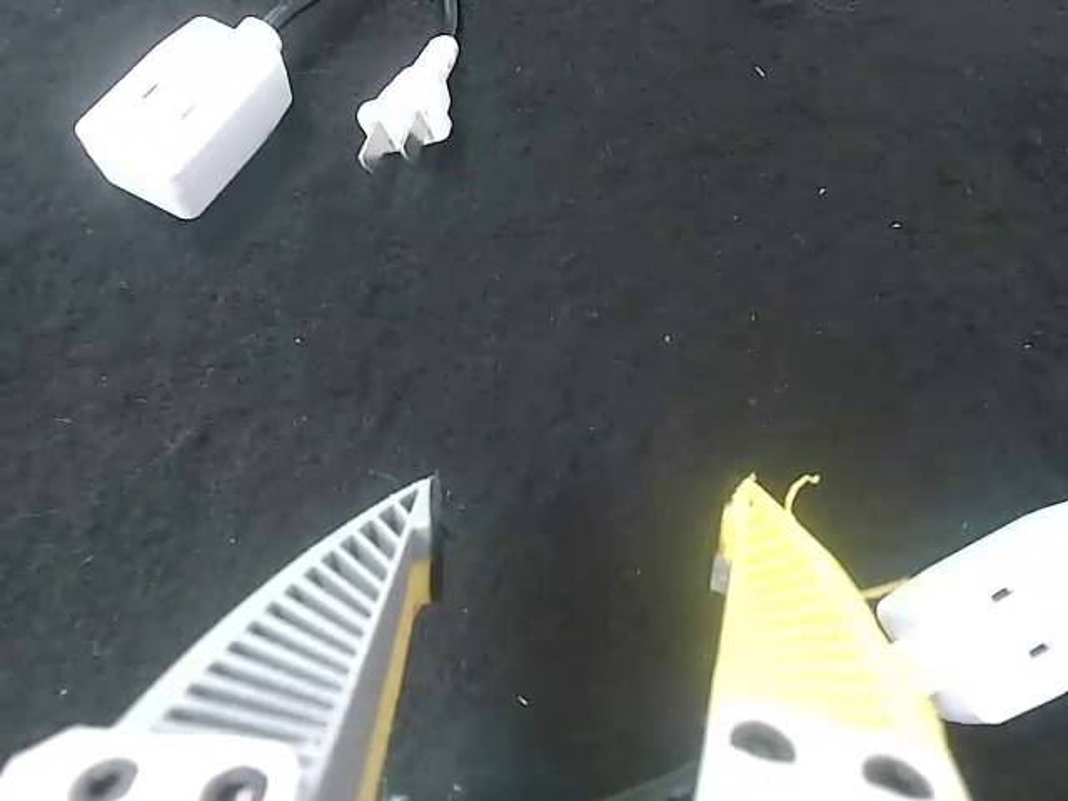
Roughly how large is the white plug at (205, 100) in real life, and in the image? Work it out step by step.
Physical size ≈ 5.6 cm
Endpoints: (121, 185), (274, 32)
Apparent size = √((274 − 121)² + (185 − 32)²) = 216 px
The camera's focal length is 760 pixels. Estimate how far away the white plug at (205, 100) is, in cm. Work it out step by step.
Depth = focal length × physical size / apparent size = 760 × 5.6 / 216 = 19.7 cm
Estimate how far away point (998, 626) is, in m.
0.151
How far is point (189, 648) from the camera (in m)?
0.157
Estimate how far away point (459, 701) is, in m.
0.156
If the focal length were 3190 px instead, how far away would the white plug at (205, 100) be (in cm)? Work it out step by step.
Depth = focal length × physical size / apparent size = 3190 × 5.6 / 216 = 82.7 cm
